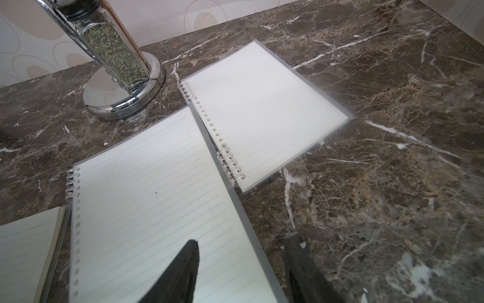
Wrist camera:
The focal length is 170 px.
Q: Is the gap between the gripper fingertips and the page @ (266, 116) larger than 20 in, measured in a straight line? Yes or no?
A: no
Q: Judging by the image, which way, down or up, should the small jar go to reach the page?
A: down
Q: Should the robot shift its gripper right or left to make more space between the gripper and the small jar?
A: right
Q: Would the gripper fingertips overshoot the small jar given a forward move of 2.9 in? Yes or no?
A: no
